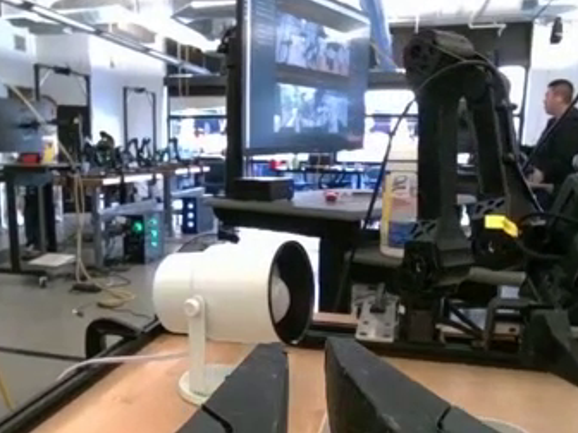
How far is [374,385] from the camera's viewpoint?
81mm

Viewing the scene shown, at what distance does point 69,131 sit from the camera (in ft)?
13.68

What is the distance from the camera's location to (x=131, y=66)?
4962 mm

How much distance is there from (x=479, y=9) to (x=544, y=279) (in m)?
4.86

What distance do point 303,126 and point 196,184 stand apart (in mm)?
3514

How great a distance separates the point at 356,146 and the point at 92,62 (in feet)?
12.74

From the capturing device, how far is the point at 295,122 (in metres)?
1.44

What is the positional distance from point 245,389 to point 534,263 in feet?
1.96

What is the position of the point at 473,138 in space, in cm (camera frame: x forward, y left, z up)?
(67.1, -21.3, 9.0)

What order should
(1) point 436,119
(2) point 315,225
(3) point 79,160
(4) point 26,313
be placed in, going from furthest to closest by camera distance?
1. (3) point 79,160
2. (4) point 26,313
3. (2) point 315,225
4. (1) point 436,119

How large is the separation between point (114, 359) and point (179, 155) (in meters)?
4.36

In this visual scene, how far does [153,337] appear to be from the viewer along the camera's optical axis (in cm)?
75.7

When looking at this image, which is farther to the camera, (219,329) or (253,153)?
(253,153)

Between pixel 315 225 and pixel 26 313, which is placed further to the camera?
pixel 26 313

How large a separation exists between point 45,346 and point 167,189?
2036 millimetres

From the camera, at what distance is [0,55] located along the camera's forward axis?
477.0 centimetres

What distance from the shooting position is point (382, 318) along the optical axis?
81.1cm

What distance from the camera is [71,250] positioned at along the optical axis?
436.3 centimetres

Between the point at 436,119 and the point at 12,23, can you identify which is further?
the point at 12,23

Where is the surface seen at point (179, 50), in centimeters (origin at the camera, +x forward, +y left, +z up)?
(506.7, 99.1, 148.7)

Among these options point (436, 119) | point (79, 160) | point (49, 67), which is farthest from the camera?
point (49, 67)

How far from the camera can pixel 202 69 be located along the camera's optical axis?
4.95m

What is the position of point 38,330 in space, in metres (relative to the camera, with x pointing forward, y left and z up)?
(2.942, 1.382, -0.630)
